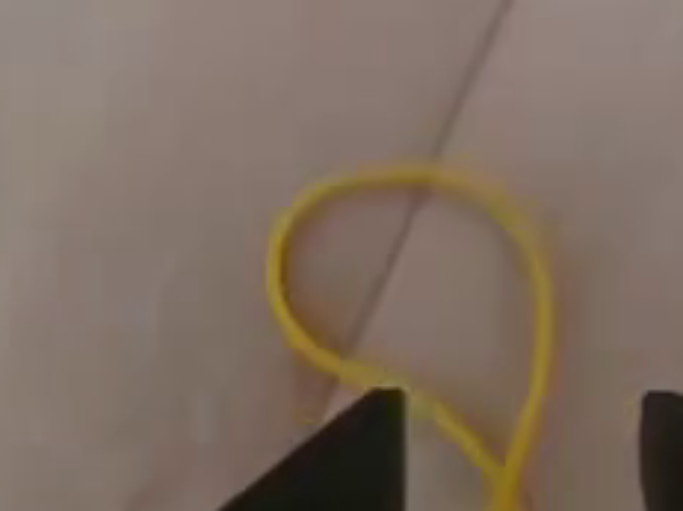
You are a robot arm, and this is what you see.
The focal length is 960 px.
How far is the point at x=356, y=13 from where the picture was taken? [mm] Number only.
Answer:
124
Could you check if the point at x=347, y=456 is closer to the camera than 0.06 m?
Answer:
no
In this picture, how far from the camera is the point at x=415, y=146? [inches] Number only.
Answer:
4.9
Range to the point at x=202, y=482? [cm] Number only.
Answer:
13.1
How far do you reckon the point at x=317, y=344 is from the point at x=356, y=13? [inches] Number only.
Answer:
1.7
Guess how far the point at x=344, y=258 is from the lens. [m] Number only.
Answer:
0.126
